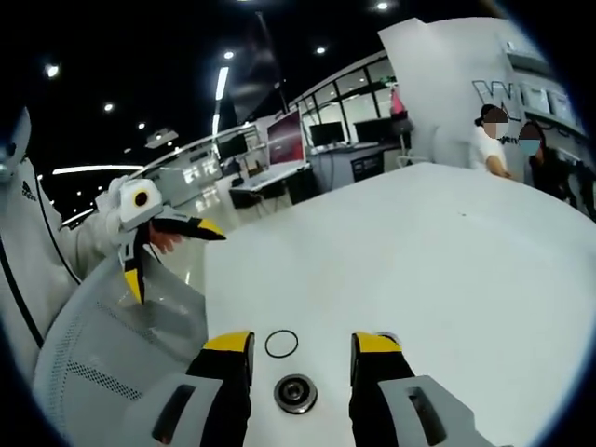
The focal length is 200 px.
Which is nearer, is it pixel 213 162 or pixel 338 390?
pixel 338 390

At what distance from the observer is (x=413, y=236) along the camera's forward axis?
354mm

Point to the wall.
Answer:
[437, 65]

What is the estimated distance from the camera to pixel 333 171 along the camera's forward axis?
2.17 metres

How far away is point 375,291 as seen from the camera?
0.26 m

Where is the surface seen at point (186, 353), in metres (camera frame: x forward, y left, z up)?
(0.241, 0.185, -0.190)

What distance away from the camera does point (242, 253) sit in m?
0.47

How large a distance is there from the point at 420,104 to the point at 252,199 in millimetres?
3386

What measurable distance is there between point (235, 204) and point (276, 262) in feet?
11.86

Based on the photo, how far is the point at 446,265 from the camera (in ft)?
0.83

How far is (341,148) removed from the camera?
7.624 ft

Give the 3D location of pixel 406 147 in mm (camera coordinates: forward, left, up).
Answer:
(2053, -1346, 1131)

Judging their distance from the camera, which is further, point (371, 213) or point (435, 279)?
point (371, 213)

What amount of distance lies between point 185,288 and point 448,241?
0.52 meters

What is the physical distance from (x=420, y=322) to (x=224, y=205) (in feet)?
13.27

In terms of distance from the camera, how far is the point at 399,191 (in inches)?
23.02

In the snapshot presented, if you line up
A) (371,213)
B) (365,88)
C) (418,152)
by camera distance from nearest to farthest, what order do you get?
(371,213)
(418,152)
(365,88)

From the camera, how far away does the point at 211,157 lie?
431.9 cm
